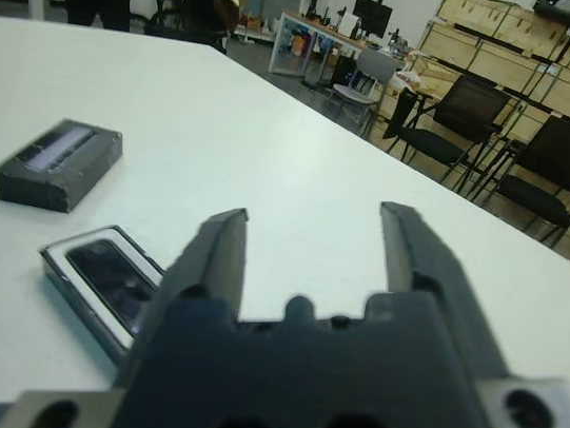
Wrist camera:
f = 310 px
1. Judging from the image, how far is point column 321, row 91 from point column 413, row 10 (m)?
About 1.433 m, straight-line.
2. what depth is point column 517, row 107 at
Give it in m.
Approximately 2.454 m.
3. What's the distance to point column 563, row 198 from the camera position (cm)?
Approximately 225.4 cm.
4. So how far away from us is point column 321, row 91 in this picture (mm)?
It's 3703 mm away.
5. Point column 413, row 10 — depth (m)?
About 3.629 m.
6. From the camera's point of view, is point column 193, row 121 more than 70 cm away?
no
